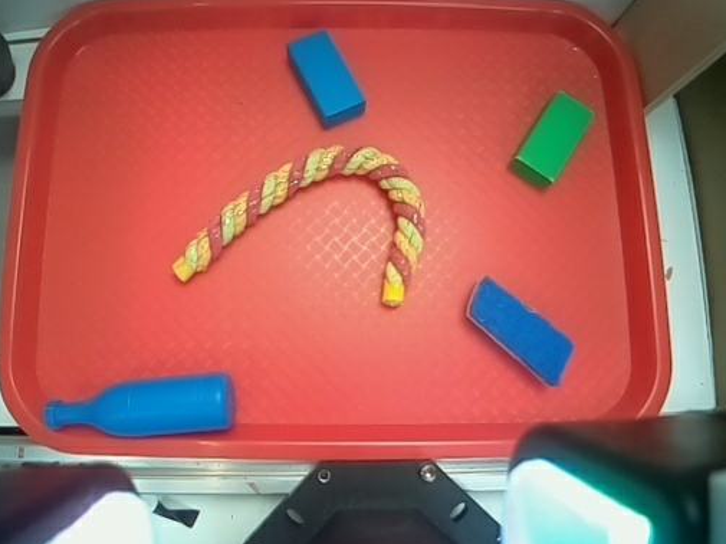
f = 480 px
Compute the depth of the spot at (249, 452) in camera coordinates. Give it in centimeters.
27 cm.
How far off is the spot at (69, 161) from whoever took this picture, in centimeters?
30 cm.
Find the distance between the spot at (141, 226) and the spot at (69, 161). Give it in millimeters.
69 mm.
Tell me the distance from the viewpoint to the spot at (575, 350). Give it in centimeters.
30 cm.
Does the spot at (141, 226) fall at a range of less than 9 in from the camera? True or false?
False.
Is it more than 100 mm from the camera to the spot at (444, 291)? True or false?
True.
